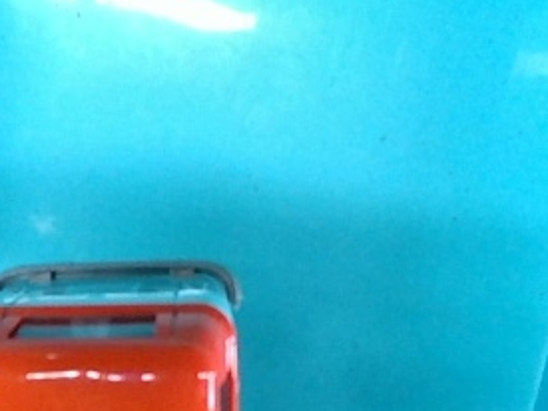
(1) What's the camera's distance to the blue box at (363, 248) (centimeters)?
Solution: 26.8 cm
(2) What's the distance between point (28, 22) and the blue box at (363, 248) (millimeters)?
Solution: 133 mm
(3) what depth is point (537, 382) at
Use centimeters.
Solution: 28.4 cm
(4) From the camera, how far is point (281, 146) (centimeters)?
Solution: 25.9 cm
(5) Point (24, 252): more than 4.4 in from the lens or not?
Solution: yep
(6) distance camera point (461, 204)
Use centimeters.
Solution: 27.2 cm
